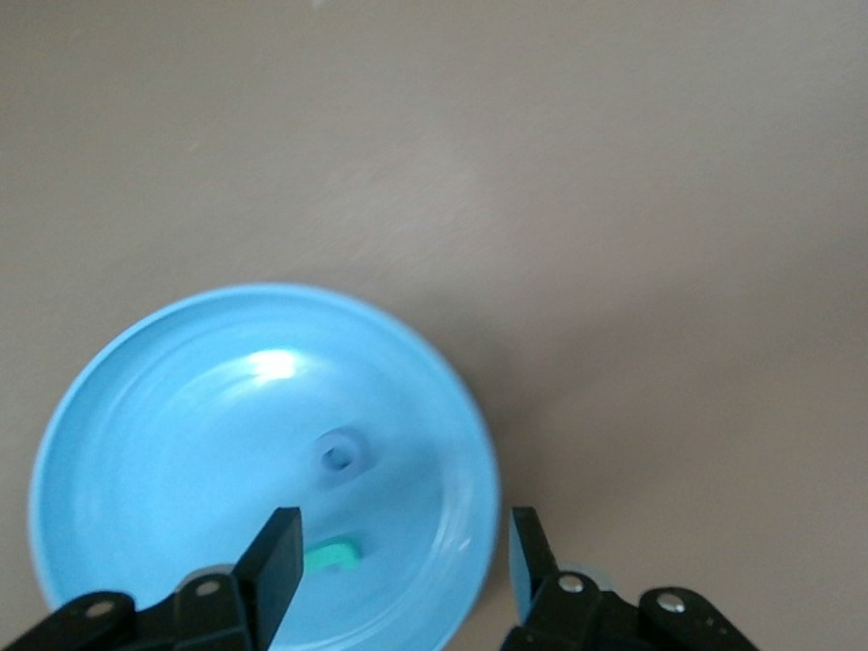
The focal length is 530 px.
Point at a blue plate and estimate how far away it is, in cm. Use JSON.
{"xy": [164, 449], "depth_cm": 24.0}
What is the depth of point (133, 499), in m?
0.239
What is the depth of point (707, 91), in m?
0.260
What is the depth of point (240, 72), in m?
0.241
